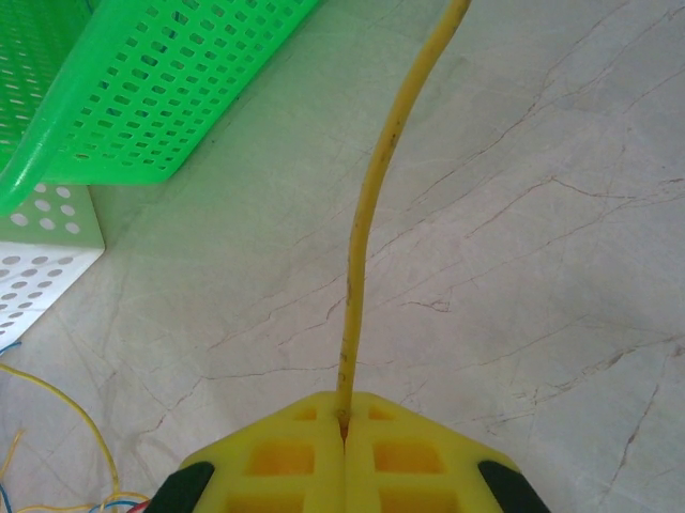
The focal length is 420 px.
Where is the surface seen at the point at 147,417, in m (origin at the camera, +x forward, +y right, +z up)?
(0.259, -0.118, -0.099)

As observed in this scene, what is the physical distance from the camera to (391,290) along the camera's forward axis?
18.6 centimetres

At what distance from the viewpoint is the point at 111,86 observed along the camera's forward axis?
170 millimetres

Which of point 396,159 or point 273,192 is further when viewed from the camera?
point 273,192

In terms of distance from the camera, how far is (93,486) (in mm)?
281

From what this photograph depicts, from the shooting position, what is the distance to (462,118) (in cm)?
17.6

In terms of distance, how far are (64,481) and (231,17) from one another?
1.065 ft

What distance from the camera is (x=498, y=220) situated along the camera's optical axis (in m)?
0.165

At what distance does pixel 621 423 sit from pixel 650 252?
0.192ft

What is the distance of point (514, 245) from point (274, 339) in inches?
4.83

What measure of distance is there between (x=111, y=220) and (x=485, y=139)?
0.824 feet

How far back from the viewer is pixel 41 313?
0.320 meters

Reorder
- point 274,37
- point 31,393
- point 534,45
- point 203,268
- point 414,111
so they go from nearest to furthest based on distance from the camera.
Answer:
point 534,45 → point 414,111 → point 274,37 → point 203,268 → point 31,393

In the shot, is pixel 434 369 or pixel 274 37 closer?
pixel 434 369

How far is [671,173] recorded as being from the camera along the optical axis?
5.48 inches

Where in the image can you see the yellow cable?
(369,203)

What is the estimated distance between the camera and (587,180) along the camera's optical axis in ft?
0.496

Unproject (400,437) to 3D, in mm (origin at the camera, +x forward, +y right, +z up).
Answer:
(71, 11, -31)
